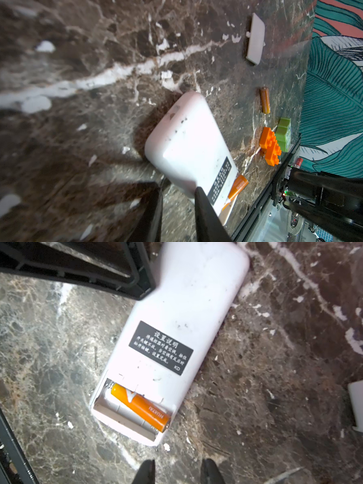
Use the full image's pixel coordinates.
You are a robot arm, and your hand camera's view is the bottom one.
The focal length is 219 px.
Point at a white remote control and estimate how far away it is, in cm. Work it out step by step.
Location: (181, 306)
Endpoints: (129, 314), (207, 351)
Size in the image = sqrt((207 - 129)^2 + (351 - 314)^2) = 86 px
Real size: about 5.3 cm
Distance from the camera = focal length * real size / size in the image = 219 * 5.3 / 86 = 13.5 cm
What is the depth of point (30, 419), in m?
0.160
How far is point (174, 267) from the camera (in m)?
0.133
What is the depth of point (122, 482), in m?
0.162
